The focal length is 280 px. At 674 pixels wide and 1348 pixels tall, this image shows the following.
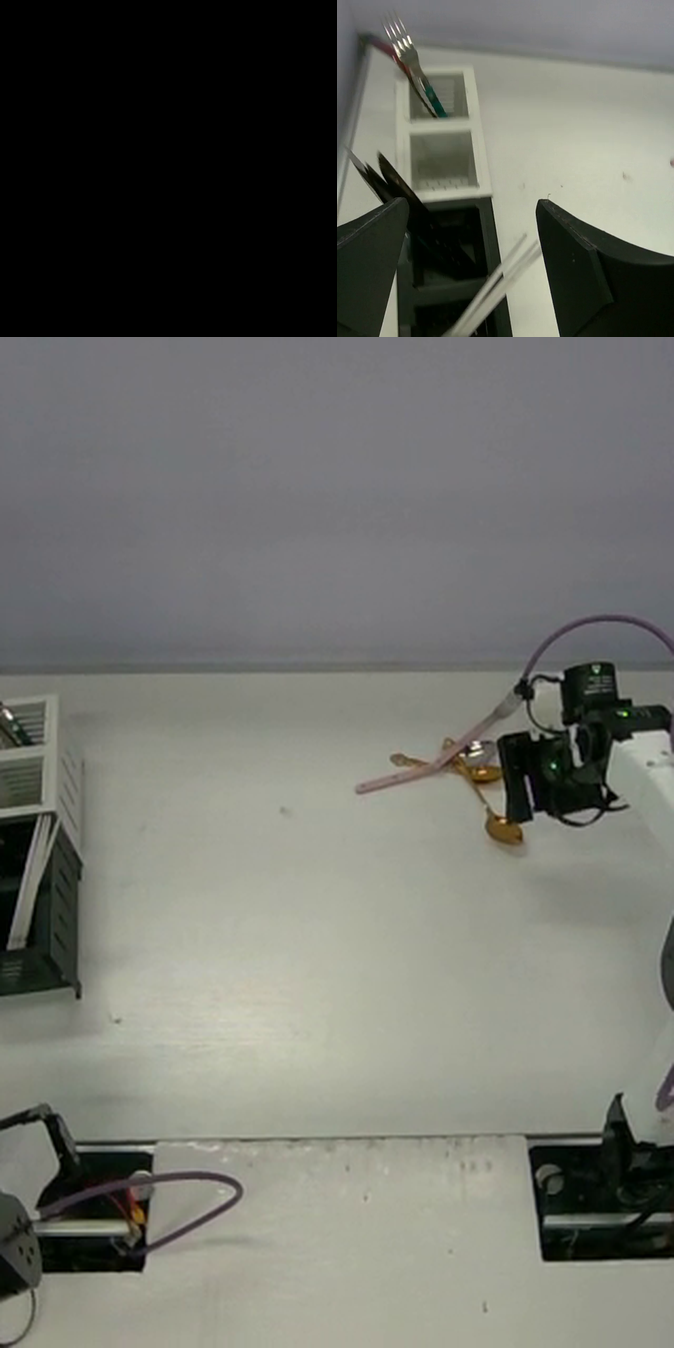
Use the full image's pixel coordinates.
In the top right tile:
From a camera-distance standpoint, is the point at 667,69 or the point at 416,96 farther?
the point at 667,69

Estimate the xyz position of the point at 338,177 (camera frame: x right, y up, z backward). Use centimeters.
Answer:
(-27.3, -1.5, -42.6)

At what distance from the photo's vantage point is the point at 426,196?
0.964 ft

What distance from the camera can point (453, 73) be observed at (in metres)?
0.37

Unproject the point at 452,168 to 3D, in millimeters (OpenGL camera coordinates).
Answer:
(-82, 0, -418)

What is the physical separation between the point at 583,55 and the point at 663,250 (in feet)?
1.37

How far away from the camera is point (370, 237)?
3.80 inches

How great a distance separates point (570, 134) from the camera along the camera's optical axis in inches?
20.65

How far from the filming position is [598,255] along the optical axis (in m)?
0.08

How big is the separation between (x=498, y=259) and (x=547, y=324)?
6.90 inches

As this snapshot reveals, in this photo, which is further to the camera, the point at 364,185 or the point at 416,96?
the point at 364,185

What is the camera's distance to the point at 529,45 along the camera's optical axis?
0.59 meters

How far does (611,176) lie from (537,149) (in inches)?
5.58

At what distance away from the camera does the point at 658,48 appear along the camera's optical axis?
61.1cm

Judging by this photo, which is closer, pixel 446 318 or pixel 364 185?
pixel 446 318

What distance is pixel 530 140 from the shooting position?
0.50 meters
